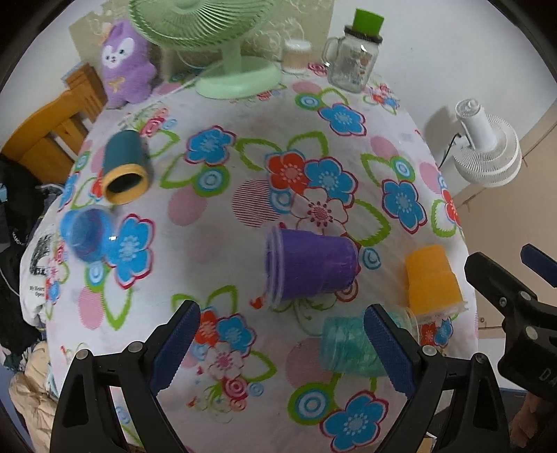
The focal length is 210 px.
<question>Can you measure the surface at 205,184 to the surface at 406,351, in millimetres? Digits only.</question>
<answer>265</answer>
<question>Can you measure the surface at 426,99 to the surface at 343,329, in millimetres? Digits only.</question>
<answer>741</answer>
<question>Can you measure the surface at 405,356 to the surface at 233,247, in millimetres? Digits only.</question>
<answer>198</answer>
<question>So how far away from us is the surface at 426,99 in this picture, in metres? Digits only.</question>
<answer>0.453</answer>
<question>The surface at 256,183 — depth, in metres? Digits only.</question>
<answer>0.258</answer>
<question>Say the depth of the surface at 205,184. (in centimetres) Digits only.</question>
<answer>25.3</answer>
